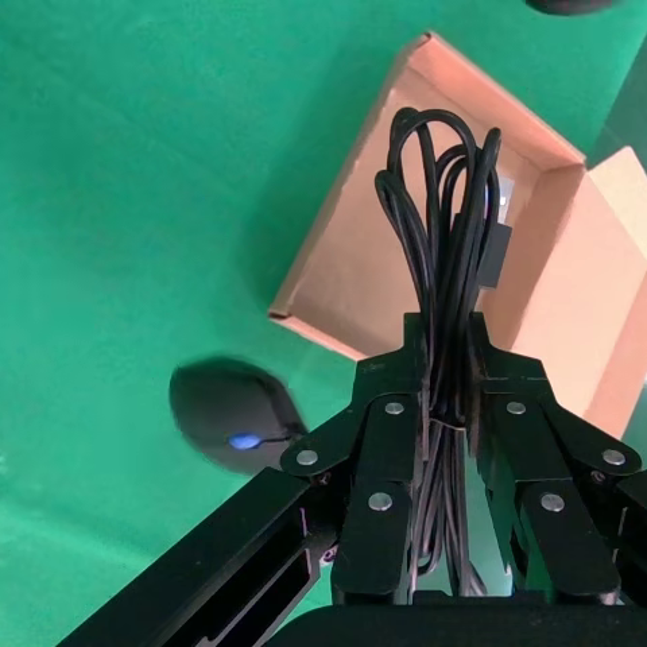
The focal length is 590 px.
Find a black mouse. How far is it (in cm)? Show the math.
Position in the image: (233, 407)
Edges: (200, 449), (265, 372)
Span in the image = sqrt((265 - 200)**2 + (449 - 372)**2) = 101 px
True span ~ 7.1 cm
Distance from the camera = focal length * true span / span in the image = 590 * 7.1 / 101 = 41.5 cm
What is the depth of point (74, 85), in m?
0.361
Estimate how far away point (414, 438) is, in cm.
10.6
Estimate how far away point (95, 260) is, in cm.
37.5
